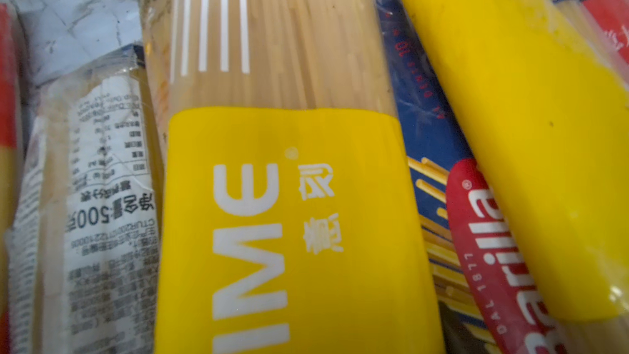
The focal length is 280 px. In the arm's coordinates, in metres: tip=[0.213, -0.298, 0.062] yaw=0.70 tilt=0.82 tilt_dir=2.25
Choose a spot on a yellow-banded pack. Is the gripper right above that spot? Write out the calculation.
Yellow-banded pack: at (284, 223)
Where the gripper would land: (330, 323)
Error right in the picture ≈ -0.011 m
Error up in the picture ≈ 0.025 m
Picture right, in the arm's axes = (cos(yaw), sin(yaw)) = (cos(0.70), sin(0.70)) = (0.765, 0.644)
Picture up, in the arm's axes = (-sin(yaw), cos(yaw)) = (-0.644, 0.765)
Move = error right × picture right + error up × picture up = -0.011 × (0.765, 0.644) + 0.025 × (-0.644, 0.765) = (-0.025, 0.012) m
Target = tip + move = (0.213, -0.298) + (-0.025, 0.012) = (0.188, -0.286) m
Length of the move = √((-0.025)² + 0.012²) = 0.028 m
Lined up (within 0.02 m)? 0.028 ≥ 0.02, so no
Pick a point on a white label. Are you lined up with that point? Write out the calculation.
White label: at (103, 202)
Where the gripper would land: (330, 323)
Error right in the picture ≈ -0.099 m
Error up in the picture ≈ 0.043 m
Picture right, in the arm's axes = (cos(yaw), sin(yaw)) = (cos(0.70), sin(0.70)) = (0.765, 0.644)
Picture up, in the arm's axes = (-sin(yaw), cos(yaw)) = (-0.644, 0.765)
Move = error right × picture right + error up × picture up = -0.099 × (0.765, 0.644) + 0.043 × (-0.644, 0.765) = (-0.103, -0.031) m
Target = tip + move = (0.213, -0.298) + (-0.103, -0.031) = (0.110, -0.329) m
Length of the move = √((-0.103)² + (-0.031)²) = 0.108 m
Lined up (within 0.02 m)? 0.108 ≥ 0.02, so no
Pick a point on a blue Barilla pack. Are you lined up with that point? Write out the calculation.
Blue Barilla pack: at (479, 245)
Where the gripper would land: (330, 323)
Error right in the picture ≈ 0.051 m
Error up in the picture ≈ 0.023 m
Picture right, in the arm's axes = (cos(yaw), sin(yaw)) = (cos(0.70), sin(0.70)) = (0.765, 0.644)
Picture up, in the arm's axes = (-sin(yaw), cos(yaw)) = (-0.644, 0.765)
Move = error right × picture right + error up × picture up = 0.051 × (0.765, 0.644) + 0.023 × (-0.644, 0.765) = (0.024, 0.050) m
Target = tip + move = (0.213, -0.298) + (0.024, 0.050) = (0.237, -0.248) m
Length of the move = √(0.024² + 0.050²) = 0.055 m
Lined up (within 0.02 m)? 0.055 ≥ 0.02, so no
